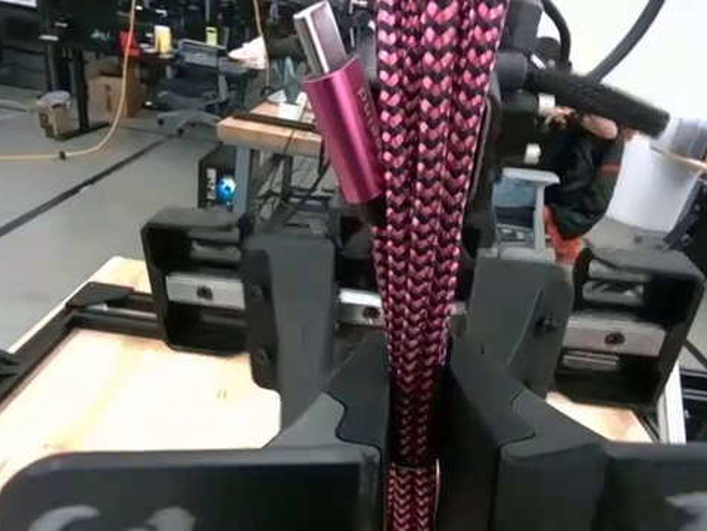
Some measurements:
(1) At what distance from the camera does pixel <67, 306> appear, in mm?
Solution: Approximately 596 mm.
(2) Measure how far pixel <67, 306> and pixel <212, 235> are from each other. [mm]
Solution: Just about 532 mm.
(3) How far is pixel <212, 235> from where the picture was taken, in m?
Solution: 0.167 m from the camera.
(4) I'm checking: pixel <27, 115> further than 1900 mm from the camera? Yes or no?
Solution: yes
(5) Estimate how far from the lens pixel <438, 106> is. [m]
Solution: Somewhere near 0.066 m.
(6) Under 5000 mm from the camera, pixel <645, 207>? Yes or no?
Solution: yes
